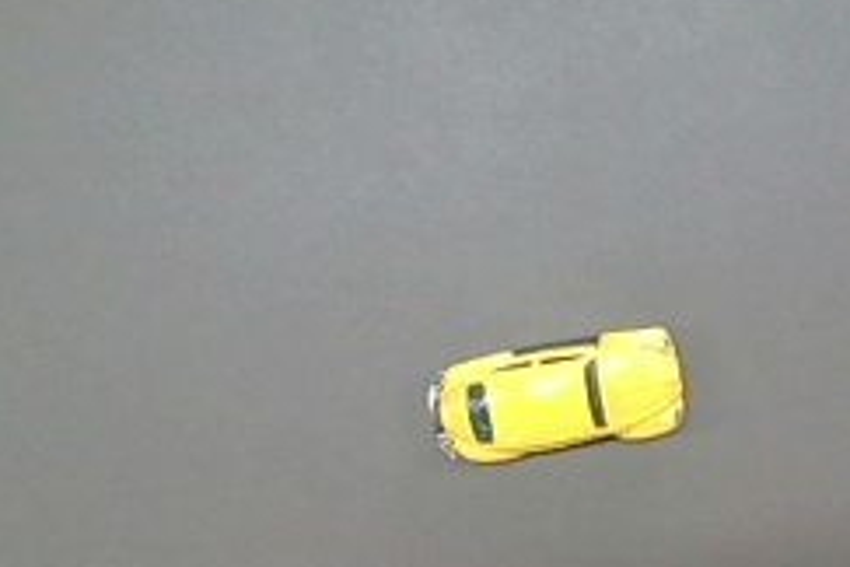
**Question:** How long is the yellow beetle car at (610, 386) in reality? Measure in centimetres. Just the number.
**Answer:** 10.7

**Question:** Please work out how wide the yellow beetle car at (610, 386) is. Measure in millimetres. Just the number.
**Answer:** 45

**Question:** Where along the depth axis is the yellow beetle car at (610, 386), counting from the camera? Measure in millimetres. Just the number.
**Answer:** 580

